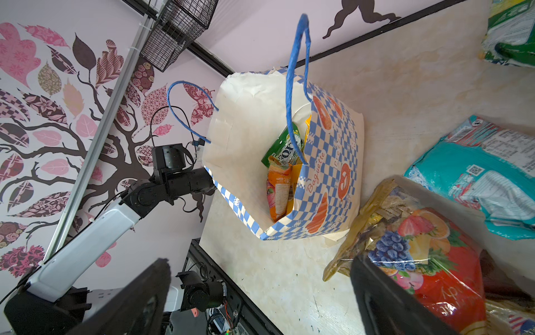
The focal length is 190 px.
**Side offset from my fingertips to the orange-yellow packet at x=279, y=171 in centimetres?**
4.0 cm right

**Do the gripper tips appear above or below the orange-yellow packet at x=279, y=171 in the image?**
Below

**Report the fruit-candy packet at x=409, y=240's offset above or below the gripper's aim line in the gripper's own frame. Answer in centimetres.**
11.6 cm down

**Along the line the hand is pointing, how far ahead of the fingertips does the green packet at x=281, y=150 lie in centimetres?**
41.5 cm

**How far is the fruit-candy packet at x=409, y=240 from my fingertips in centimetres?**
26.3 cm

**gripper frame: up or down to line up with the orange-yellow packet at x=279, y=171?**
Down

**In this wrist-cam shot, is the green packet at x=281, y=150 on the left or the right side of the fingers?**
Right

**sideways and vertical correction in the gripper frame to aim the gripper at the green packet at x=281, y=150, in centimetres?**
5.3 cm right; 12.0 cm down

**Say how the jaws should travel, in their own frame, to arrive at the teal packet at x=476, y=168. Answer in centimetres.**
29.2 cm right; 3.4 cm down; 16.3 cm forward

